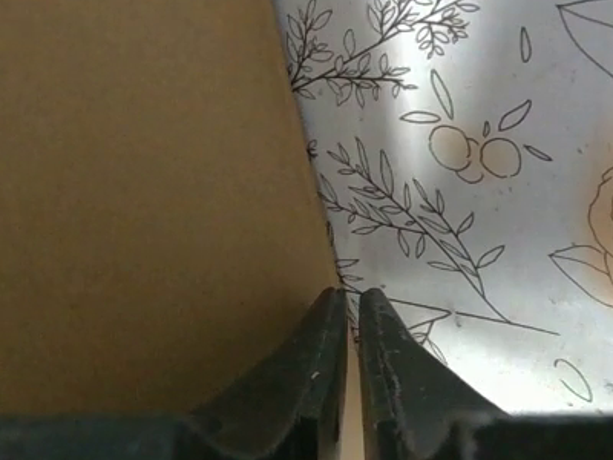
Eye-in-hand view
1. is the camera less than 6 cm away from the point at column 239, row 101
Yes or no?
No
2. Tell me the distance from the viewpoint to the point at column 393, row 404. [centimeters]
Around 8.1 cm.
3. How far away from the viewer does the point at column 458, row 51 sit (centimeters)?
I'd estimate 11.8 cm.
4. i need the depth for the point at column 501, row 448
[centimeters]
3.2 cm or so.
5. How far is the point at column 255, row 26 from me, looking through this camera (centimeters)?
13.4 cm, roughly.
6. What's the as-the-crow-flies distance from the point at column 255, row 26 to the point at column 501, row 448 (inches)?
Roughly 4.6 in.
